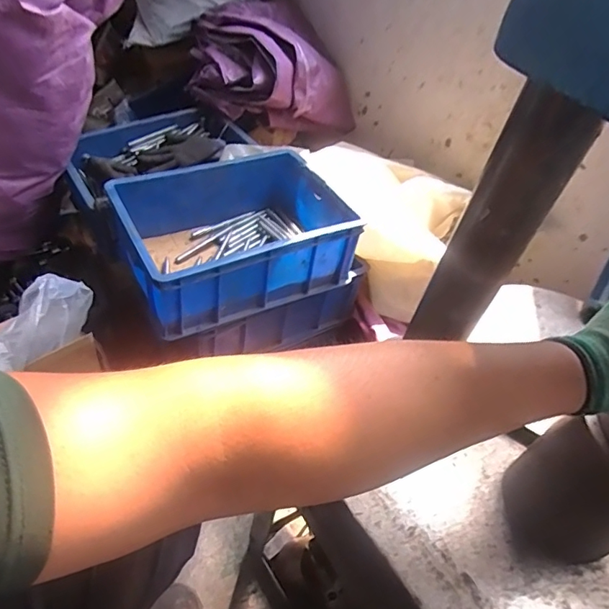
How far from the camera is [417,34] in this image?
3.819 ft

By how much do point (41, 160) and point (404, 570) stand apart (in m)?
0.889

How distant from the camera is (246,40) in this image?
1.162 meters

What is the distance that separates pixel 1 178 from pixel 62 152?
0.121 metres

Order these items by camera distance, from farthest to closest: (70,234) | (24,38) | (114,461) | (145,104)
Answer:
(145,104)
(70,234)
(24,38)
(114,461)

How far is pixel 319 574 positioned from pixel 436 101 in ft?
3.337

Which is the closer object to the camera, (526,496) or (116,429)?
(116,429)

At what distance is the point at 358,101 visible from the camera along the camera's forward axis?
1.343m

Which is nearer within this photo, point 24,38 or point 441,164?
point 24,38

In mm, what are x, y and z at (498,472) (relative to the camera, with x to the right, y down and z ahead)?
(209, 188, 554)

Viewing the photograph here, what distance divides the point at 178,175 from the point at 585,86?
742 millimetres

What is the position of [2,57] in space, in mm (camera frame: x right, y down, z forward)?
(-449, -363, 695)

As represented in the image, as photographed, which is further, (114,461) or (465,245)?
(465,245)

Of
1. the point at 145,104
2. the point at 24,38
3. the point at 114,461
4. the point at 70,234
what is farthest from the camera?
the point at 145,104

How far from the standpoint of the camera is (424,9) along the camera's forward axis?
1.135 m

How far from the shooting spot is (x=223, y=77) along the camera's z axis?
44.94 inches

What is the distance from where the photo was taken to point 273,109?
115.6 centimetres

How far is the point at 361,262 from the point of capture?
0.997 metres

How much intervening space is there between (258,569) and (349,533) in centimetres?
18.7

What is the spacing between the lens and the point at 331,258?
910 mm

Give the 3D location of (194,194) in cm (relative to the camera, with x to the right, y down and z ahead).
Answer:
(-22.6, -21.5, 97.0)

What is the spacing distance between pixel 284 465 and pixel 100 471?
90 mm

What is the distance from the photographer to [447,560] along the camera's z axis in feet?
1.556
